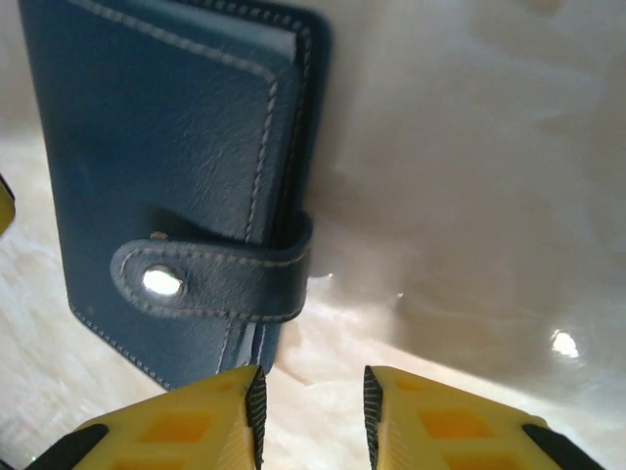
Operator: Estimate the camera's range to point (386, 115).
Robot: 7.8 centimeters
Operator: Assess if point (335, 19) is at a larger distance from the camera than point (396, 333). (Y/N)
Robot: N
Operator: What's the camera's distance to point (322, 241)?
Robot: 9.7 centimeters
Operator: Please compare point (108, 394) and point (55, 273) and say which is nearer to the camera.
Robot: Point (55, 273)
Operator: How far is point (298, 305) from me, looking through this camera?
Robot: 9.4 centimeters
